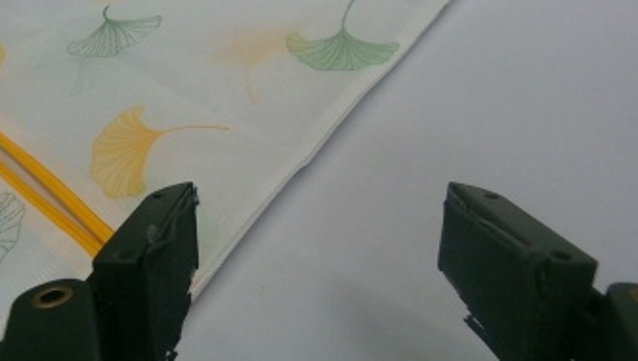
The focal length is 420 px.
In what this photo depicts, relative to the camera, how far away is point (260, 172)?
0.170 m

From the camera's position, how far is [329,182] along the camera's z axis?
0.166 m

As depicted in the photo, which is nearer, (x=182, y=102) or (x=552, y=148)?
(x=552, y=148)

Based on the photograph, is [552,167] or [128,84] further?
[128,84]

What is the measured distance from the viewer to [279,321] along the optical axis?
13.5 centimetres

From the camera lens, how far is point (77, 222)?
0.161 metres

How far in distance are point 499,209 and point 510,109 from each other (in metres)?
0.115

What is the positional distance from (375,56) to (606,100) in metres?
0.100

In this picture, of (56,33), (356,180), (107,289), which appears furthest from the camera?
(56,33)

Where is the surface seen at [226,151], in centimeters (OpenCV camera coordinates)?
(-4.0, -1.2, 17.8)

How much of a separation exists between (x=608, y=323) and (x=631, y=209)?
114 millimetres

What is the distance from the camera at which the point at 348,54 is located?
209 mm

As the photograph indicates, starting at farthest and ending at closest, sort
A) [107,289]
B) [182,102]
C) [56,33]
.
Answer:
1. [56,33]
2. [182,102]
3. [107,289]

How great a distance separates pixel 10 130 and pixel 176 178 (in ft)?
0.330

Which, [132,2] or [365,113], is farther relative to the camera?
[132,2]

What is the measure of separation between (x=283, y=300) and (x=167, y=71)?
140 millimetres

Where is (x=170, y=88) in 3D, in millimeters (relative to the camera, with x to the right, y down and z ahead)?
(-75, -46, 205)

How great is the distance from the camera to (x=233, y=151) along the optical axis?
0.178 metres

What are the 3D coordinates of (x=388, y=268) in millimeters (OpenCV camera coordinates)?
(24, 30, 145)

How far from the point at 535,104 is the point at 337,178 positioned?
9.3 centimetres

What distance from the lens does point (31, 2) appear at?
27.3 centimetres

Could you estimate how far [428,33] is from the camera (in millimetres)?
217

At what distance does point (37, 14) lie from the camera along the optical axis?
262 mm
